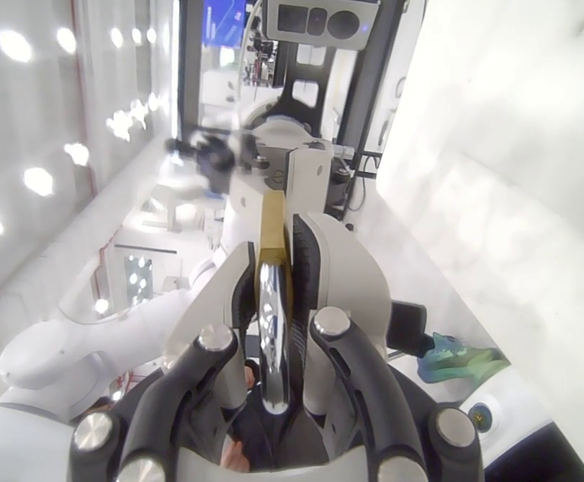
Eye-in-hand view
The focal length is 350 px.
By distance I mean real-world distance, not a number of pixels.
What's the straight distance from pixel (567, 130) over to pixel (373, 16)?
approx. 6.5 inches
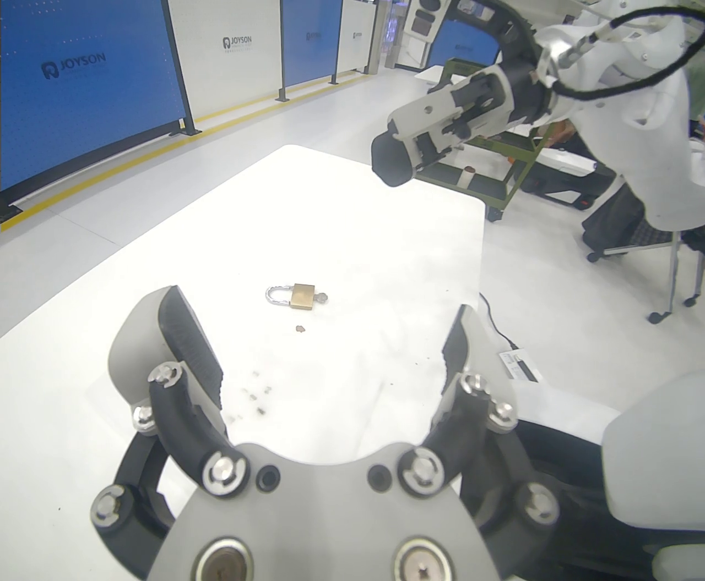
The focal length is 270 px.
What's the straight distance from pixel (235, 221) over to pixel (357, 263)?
approx. 10.0 inches
